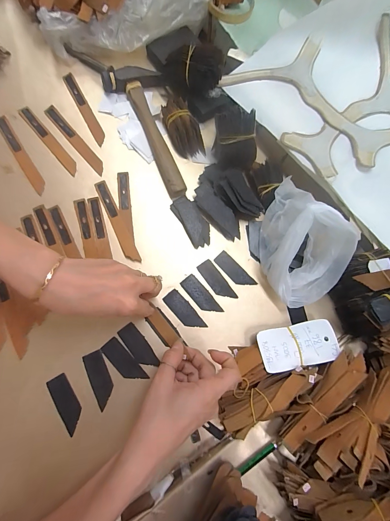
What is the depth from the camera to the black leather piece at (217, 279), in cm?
36.6
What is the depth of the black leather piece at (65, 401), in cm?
30.9
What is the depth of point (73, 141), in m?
0.383
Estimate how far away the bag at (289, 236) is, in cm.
34.1
